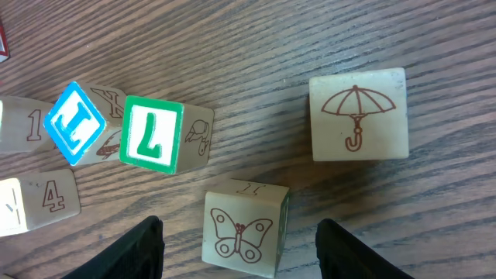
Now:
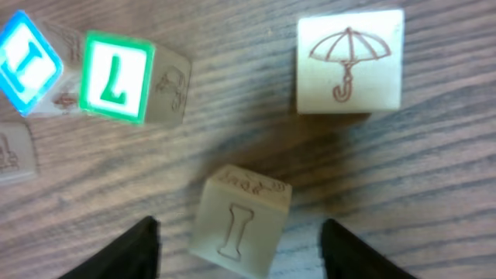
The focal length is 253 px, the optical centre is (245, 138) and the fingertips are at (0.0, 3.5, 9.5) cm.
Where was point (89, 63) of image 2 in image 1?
[128, 124]
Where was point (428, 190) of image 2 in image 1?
[449, 225]
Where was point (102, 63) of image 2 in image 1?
[139, 123]
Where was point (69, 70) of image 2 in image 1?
[111, 128]
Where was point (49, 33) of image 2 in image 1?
[95, 97]
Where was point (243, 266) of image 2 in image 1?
out of view
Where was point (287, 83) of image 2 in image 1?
[302, 126]
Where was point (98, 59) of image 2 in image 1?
[135, 119]
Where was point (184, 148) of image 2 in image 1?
[210, 187]
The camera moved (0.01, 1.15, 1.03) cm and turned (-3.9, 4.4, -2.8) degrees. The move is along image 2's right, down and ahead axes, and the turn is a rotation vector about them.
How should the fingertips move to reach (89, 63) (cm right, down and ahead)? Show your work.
Same point in image 1: (128, 124)
Lens distortion: small
Without the rotation = (128, 124) rotated by (3.9, -4.4, 2.8) degrees = (104, 99)
Disparity in y = 99 - 63 = 36 px
Pixels from centre = 99 - 138 = -39 px
Depth = (focal length × move down - pixels from centre × move ahead) / disparity = (253 × 1.15 - (-39) × 1.03) / 36 = (290.95 - (-40.17)) / 36 = 331.12 / 36 = 9.2 cm
Right of the camera = (x - centre x) × depth / focal length = (89 - 245) × 9.2 / 253 = -5.7 cm
Down from the camera = (y - centre y) × depth / focal length = (63 - 138) × 9.2 / 253 = -2.7 cm
Offset = (right, down, depth) - fingertips = (-5.7, -2.7, 9.2) - (0.0, 3.5, 9.5) = (-5.7, -6.2, -0.3) cm
Between the fingers? no
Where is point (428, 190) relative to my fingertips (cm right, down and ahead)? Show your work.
Same point in image 1: (449, 225)
Lens distortion: small
Without the rotation = (449, 225) rotated by (3.9, -4.4, 2.8) degrees = (411, 211)
Disparity in y = 211 - 190 = 21 px
Pixels from centre = 211 - 138 = 73 px
Depth = (focal length × move down - pixels from centre × move ahead) / disparity = (253 × 1.15 - 73 × 1.03) / 21 = (290.95 - 75.19) / 21 = 215.76 / 21 = 10.3 cm
Right of the camera ≈ 7.6 cm
Down from the camera ≈ 2.1 cm
Offset = (right, down, depth) - fingertips = (7.6, 2.1, 10.3) - (0.0, 3.5, 9.5) = (7.6, -1.4, 0.8) cm
Between the fingers? no
